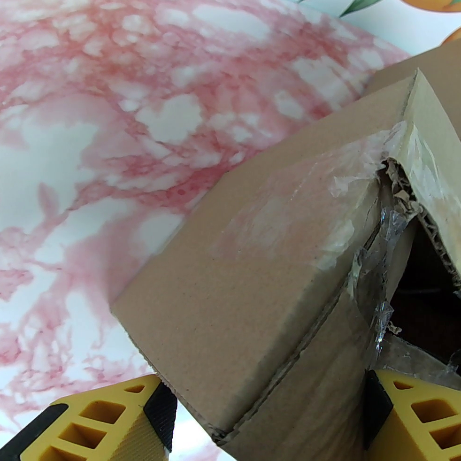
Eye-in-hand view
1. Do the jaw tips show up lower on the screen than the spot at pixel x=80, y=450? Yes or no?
No
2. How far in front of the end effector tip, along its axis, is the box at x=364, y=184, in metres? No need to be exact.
0.01 m
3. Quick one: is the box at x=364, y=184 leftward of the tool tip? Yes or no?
No
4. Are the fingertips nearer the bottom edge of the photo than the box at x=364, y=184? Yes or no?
Yes
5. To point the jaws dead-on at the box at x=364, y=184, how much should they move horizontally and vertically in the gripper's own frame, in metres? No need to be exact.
Right: 0.03 m; up: 0.06 m
